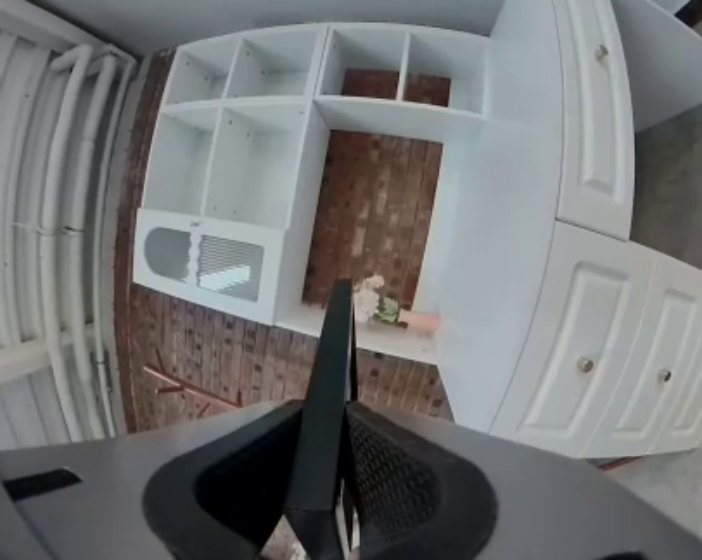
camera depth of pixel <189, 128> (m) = 0.905
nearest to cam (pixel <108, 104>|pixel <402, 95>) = pixel <402, 95>
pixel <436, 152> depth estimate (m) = 0.943
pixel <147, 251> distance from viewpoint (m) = 0.828
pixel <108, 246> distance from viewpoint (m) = 1.211
